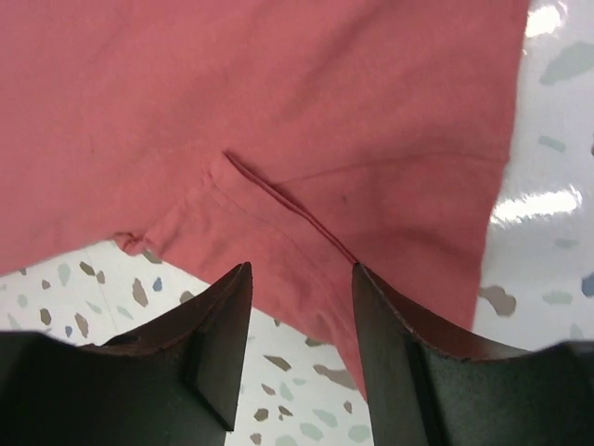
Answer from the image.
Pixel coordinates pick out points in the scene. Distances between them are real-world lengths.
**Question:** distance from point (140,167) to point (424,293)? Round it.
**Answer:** about 7 in

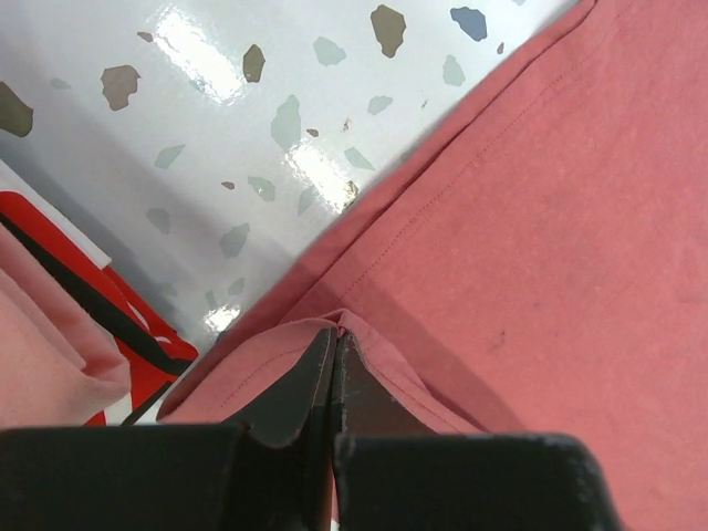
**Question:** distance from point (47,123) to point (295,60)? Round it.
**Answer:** about 4 in

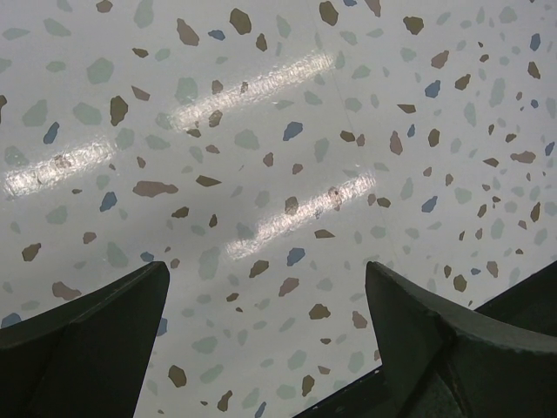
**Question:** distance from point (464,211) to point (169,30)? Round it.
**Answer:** about 12 in

